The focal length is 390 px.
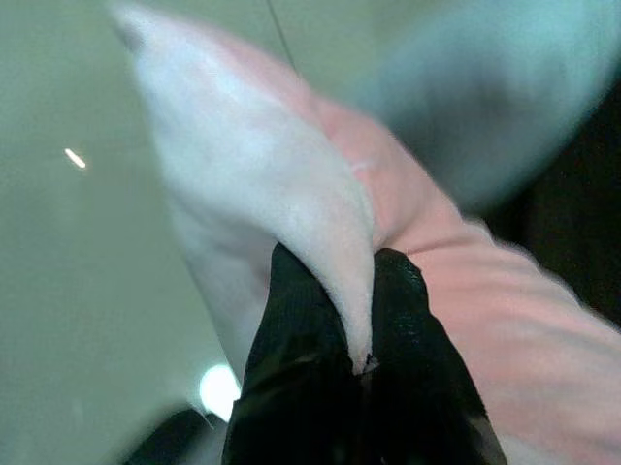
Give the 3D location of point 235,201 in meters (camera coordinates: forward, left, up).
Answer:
(0.092, 0.018, 0.007)

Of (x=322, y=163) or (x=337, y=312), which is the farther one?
(x=322, y=163)

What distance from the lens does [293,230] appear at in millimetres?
71

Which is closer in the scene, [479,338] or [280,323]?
[280,323]

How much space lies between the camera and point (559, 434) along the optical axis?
0.08 meters

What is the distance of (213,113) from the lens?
114 mm

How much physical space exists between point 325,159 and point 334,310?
3.8cm

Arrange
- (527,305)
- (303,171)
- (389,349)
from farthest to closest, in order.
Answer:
(527,305) > (303,171) > (389,349)

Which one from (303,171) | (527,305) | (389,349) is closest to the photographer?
(389,349)

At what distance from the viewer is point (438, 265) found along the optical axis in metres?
0.12

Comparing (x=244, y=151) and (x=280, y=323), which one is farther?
(x=244, y=151)

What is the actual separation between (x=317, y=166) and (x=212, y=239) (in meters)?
0.04

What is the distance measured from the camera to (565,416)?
0.276 ft

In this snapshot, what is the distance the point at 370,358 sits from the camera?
61 mm

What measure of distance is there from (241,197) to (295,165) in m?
0.01

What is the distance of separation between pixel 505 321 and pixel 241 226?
76mm

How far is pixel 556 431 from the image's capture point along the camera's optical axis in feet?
0.27

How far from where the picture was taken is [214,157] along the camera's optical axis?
10.6cm

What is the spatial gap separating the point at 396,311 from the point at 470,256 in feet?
0.23

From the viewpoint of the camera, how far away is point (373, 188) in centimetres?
11.0

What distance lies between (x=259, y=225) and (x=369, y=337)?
3.2cm

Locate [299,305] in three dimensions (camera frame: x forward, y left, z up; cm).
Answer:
(6.3, 0.2, -1.2)

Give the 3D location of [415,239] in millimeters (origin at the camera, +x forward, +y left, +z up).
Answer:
(126, -33, -3)
